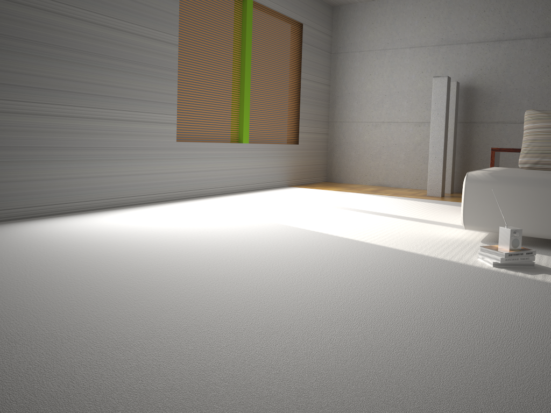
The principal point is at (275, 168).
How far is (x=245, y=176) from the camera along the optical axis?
6.51 metres

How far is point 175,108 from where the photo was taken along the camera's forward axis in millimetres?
5304

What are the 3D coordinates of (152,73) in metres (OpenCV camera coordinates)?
(-1.29, -1.00, 4.99)

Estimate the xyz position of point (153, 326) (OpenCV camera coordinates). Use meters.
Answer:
(-0.46, 0.59, 1.79)

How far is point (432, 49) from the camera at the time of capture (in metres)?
7.59

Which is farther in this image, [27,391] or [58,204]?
[58,204]

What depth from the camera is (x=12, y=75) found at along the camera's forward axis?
3.76 metres

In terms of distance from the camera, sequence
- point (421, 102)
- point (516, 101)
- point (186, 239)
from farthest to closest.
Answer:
point (421, 102) → point (516, 101) → point (186, 239)

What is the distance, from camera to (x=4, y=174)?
3.76 metres

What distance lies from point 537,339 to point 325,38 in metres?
7.13

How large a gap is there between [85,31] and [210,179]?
2287 mm

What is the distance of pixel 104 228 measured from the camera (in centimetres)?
364

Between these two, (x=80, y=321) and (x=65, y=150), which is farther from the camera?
(x=65, y=150)

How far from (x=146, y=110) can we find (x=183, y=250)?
7.75 feet

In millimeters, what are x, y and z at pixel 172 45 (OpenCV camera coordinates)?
(-1129, -1343, 5213)

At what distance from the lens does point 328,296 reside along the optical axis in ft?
7.23

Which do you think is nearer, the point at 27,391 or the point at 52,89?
the point at 27,391

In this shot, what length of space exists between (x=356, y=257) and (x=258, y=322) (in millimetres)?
1265

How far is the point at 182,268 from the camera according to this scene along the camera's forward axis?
8.54ft

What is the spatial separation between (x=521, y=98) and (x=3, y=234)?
674 centimetres

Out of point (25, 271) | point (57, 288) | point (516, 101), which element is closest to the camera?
point (57, 288)

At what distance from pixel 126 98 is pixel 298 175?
365cm

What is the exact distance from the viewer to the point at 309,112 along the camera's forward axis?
7963 millimetres
